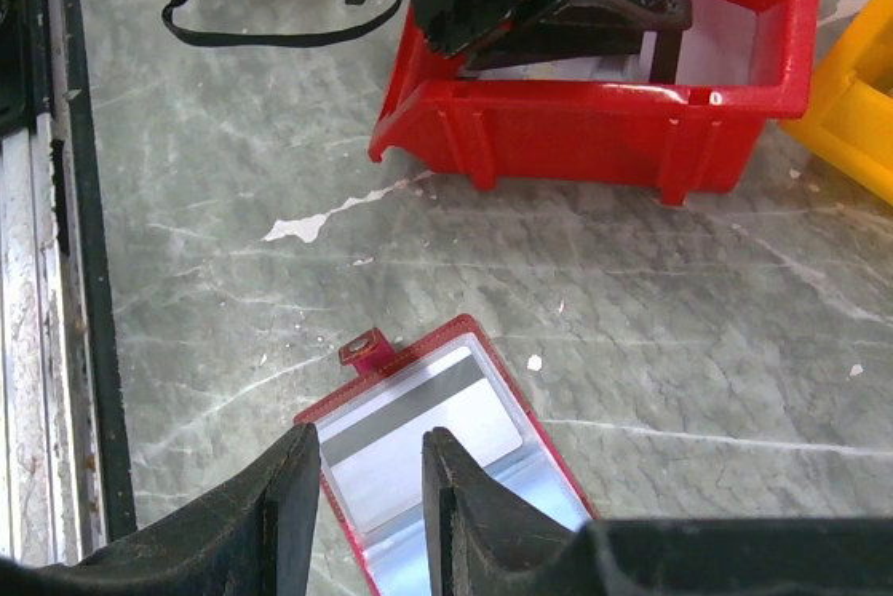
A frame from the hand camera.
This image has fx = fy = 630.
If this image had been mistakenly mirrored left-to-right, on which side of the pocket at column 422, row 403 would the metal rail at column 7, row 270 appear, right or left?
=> Right
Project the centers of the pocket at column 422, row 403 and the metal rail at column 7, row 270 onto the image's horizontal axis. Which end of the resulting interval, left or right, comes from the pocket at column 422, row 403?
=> Right
